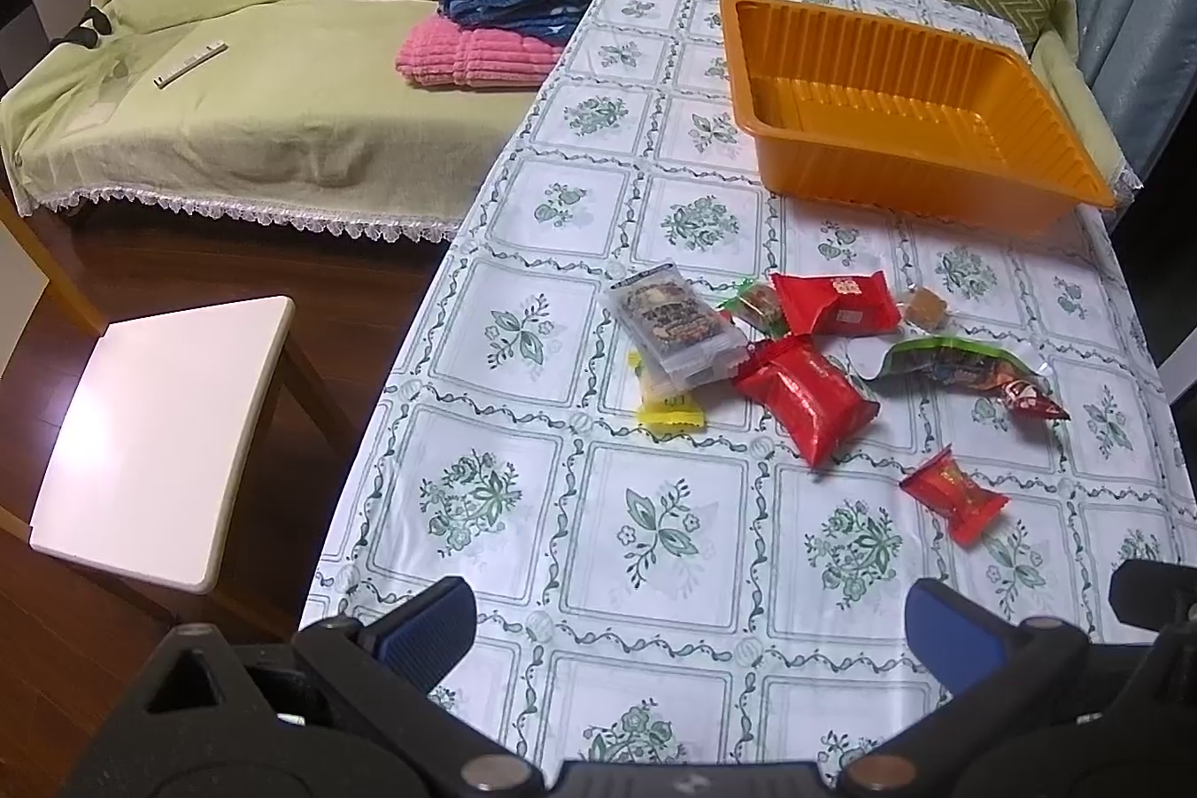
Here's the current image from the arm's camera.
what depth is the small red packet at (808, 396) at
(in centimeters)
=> 30 cm.
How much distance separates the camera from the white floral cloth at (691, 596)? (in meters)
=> 0.28 m.
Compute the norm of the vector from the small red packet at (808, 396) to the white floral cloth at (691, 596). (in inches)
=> 4 in.
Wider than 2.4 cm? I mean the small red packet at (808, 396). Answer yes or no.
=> Yes.
